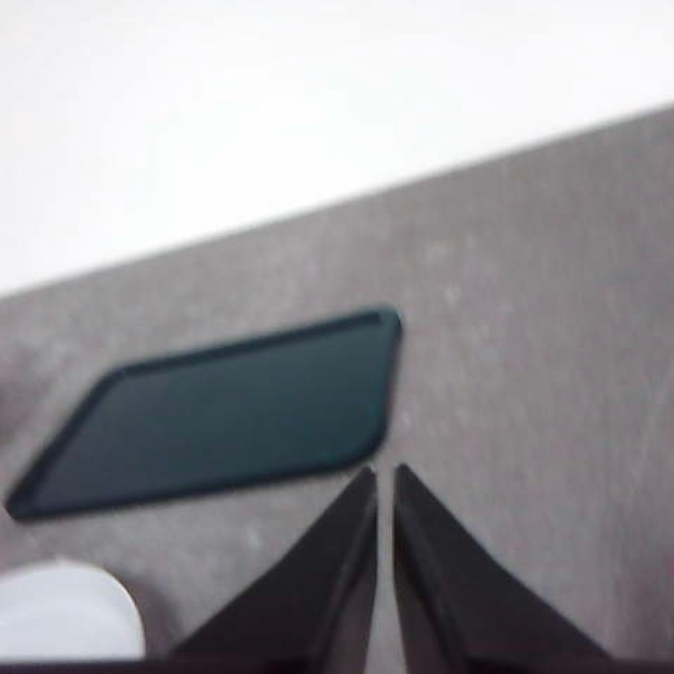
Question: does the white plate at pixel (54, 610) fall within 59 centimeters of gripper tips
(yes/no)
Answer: Yes.

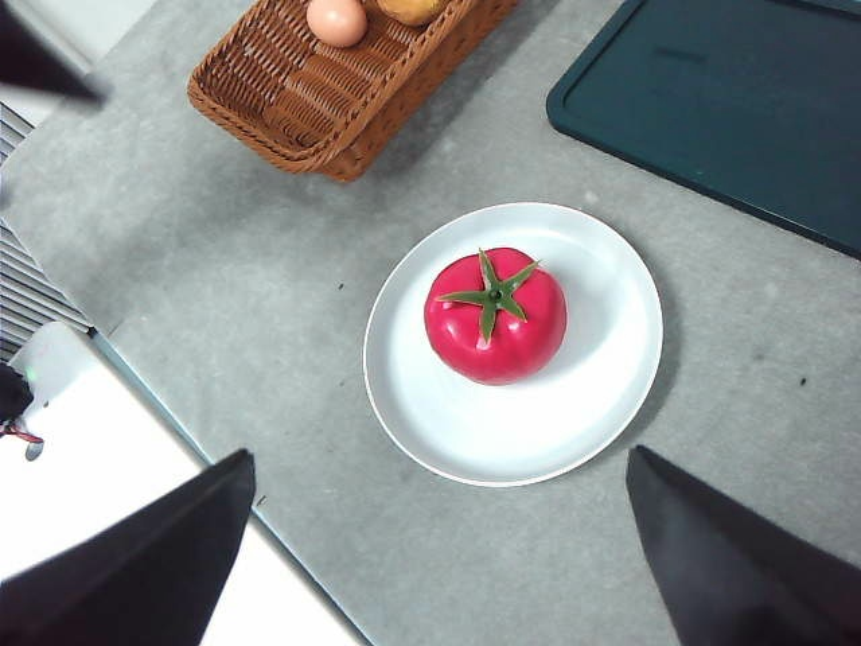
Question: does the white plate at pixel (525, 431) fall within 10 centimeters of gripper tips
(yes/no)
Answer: No.

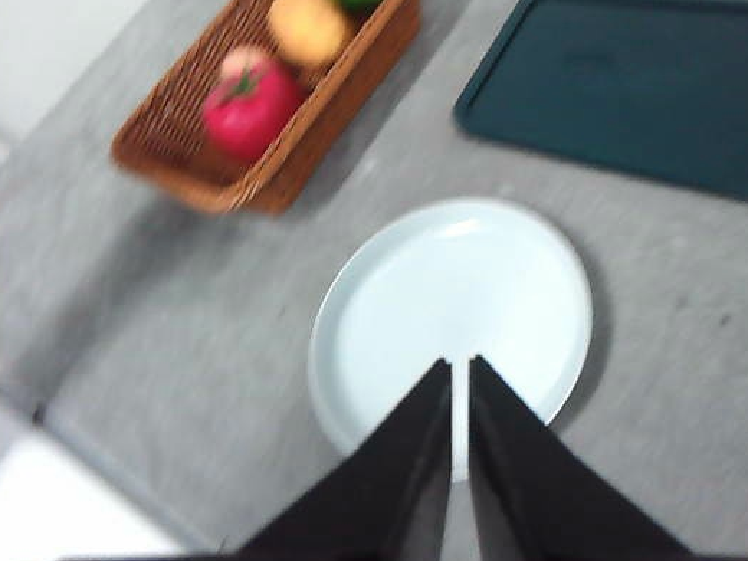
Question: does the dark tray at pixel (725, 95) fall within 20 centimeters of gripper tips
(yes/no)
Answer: No.

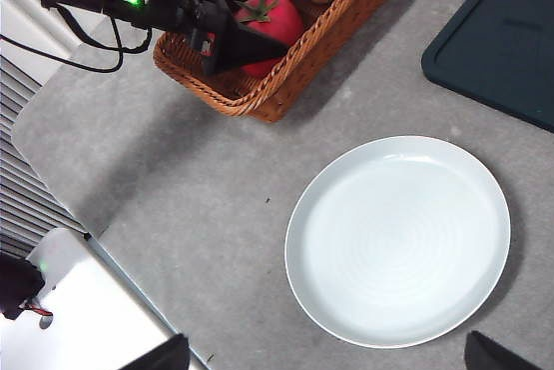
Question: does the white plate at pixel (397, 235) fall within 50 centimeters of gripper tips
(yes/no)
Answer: Yes.

